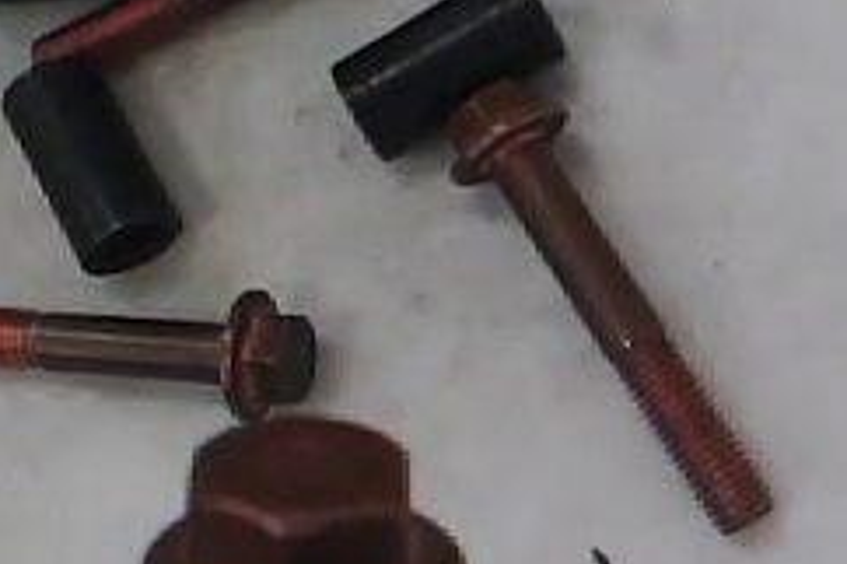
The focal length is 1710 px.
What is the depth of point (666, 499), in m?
0.254
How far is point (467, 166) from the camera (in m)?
0.266
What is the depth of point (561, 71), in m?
0.275
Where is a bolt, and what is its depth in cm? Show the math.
Location: (302, 548)
Endpoints: (159, 542), (453, 542)
Apparent size = 453 − 159 = 294 px
Physical size ≈ 1.8 cm
Distance from the camera = focal length × physical size / apparent size = 1710 × 1.8 / 294 = 10.5 cm
